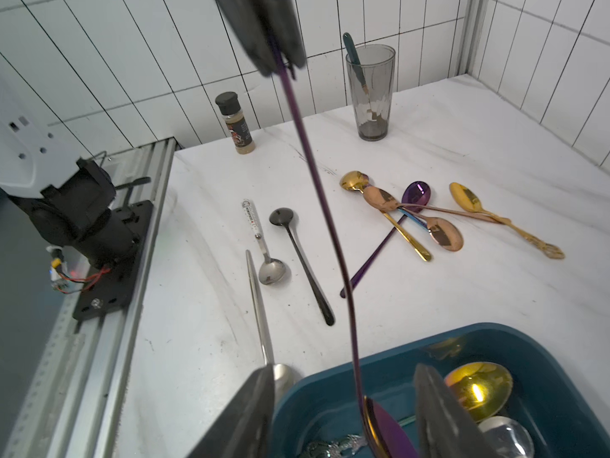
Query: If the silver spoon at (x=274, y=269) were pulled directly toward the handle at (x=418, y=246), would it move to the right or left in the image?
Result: Right
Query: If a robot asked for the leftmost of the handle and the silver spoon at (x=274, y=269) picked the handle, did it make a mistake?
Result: Yes
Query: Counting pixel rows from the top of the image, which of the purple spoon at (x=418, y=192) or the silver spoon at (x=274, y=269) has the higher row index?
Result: The silver spoon
